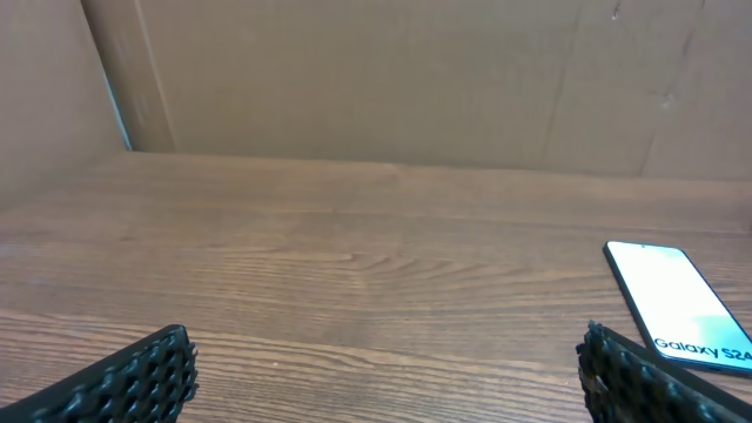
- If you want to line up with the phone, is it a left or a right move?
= right
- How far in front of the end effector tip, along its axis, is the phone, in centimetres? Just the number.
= 15.9
